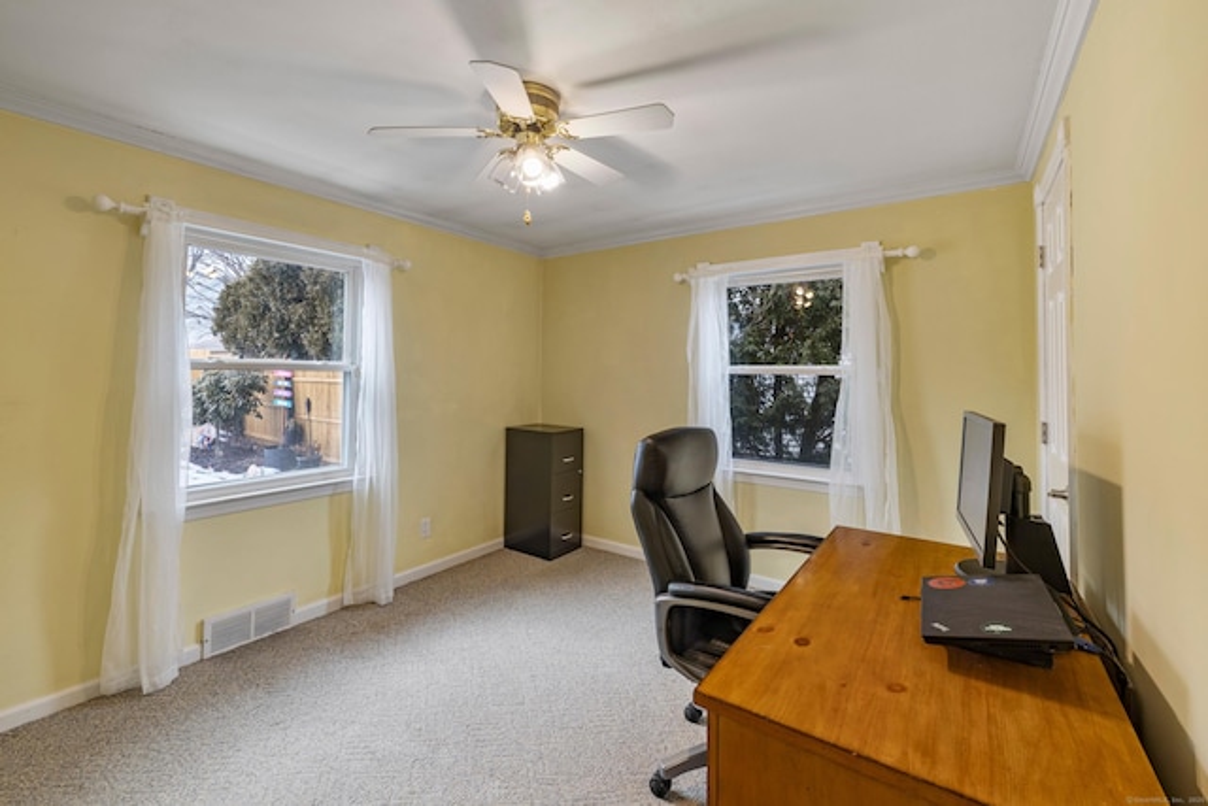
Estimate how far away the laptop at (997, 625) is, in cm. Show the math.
Edge pixels: (920, 629), (1072, 629)
Real span ~ 31.0 cm
Span in the image = 1072 - 920 = 152 px
Focal length ~ 530 px
Depth = focal length * real span / span in the image = 530 * 31.0 / 152 = 108.1 cm
